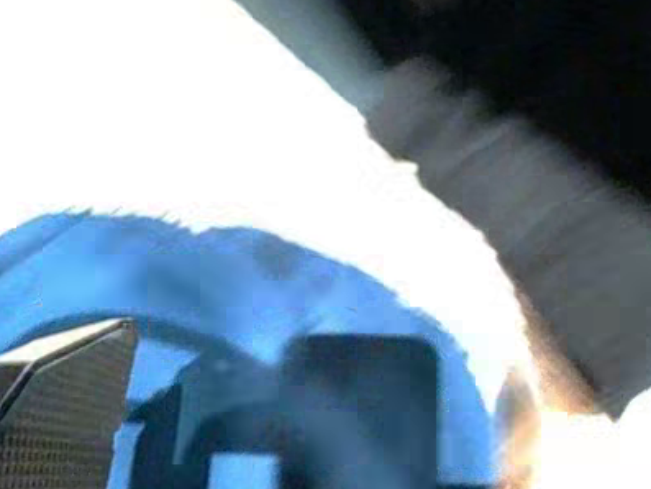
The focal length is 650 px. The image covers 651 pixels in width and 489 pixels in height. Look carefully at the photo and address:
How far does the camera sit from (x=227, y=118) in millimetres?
224

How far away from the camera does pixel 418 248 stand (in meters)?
0.21

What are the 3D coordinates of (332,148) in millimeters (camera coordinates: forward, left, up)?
(218, -2, 32)

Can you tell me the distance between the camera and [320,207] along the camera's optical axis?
213 millimetres

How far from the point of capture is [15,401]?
0.246ft

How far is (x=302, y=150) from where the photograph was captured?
21.8 cm

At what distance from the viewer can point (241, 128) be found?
222 mm

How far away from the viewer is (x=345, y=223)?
0.21 meters

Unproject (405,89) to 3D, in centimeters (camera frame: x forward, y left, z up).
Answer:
(20.8, -2.6, 4.9)

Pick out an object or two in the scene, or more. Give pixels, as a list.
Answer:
- navy garment (79,281)

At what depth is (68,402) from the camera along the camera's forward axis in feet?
0.29
